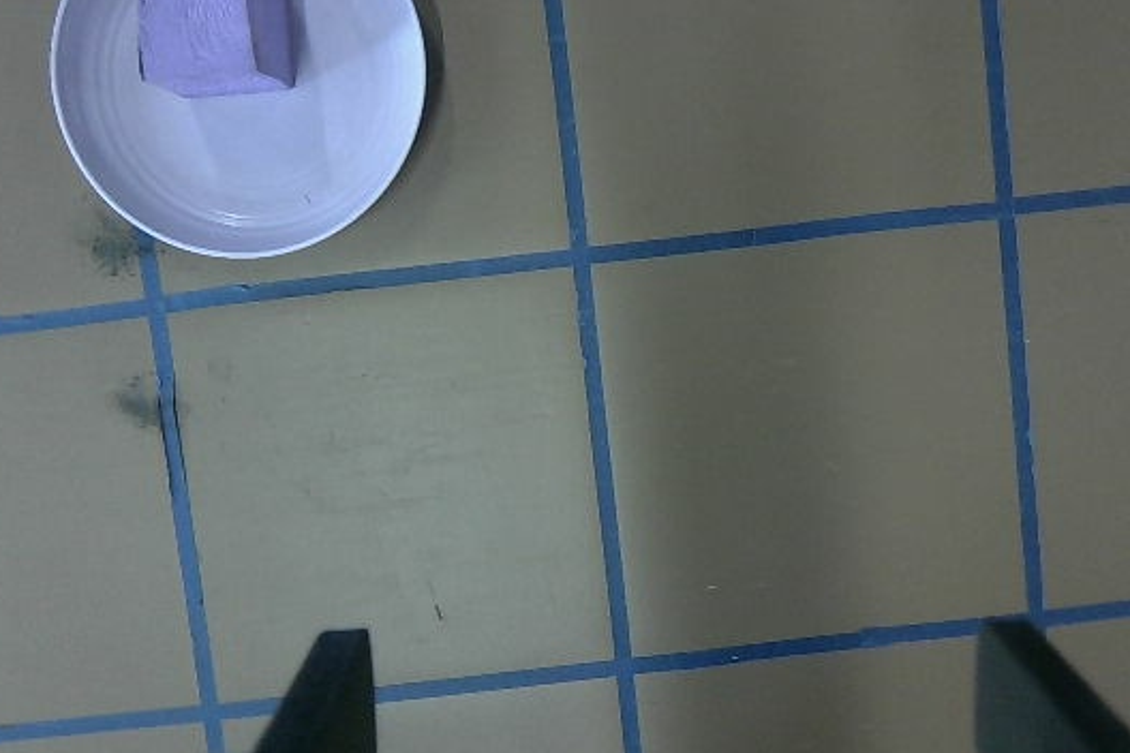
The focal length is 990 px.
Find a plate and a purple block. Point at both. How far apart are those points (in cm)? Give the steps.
Plate: pixel (230, 174), depth ≈ 54.5 cm
Purple block: pixel (210, 3), depth ≈ 47.9 cm
Difference in the image plane ≈ 7.7 cm
Depth difference = 54.5 - 47.9 = 6.6 cm
Total distance = √(difference in the image plane² + depth difference²) = √(7.7² + 6.6²) = 10.1 cm
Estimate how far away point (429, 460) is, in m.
0.560
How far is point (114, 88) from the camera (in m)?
0.535
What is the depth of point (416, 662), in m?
0.567
